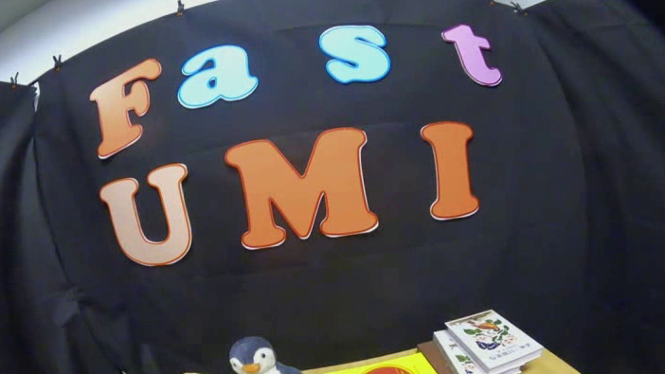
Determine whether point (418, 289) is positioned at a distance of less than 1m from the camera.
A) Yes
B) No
A
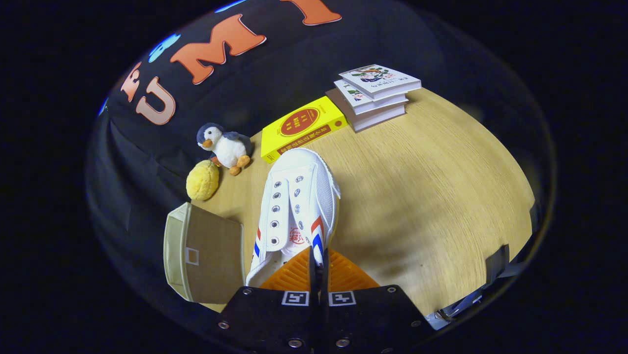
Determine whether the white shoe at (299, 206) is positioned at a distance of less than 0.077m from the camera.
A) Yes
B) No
B
